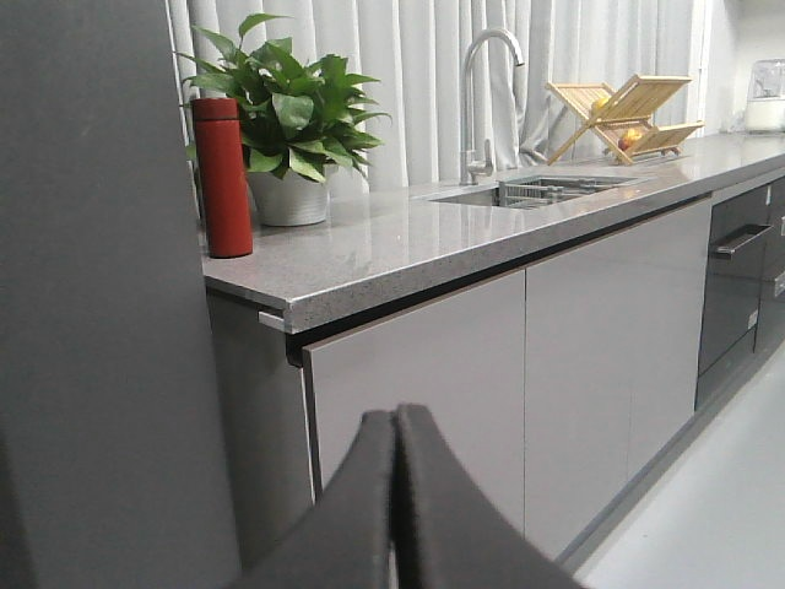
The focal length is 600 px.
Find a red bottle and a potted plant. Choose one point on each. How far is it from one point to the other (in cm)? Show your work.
Red bottle: at (223, 178), depth ≈ 83.9 cm
Potted plant: at (288, 136), depth ≈ 98.8 cm
Offset in the image plane ≈ 11.4 cm
Depth offset = 98.8 - 83.9 = 14.9 cm
Total distance = sqrt(offset in the image plane^2 + depth offset^2) = sqrt(11.4^2 + 14.9^2) = 18.8 cm
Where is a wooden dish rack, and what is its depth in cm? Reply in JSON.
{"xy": [618, 115], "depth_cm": 207.4}
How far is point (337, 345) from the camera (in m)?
0.712
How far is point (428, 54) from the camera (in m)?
1.628
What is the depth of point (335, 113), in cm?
106.0
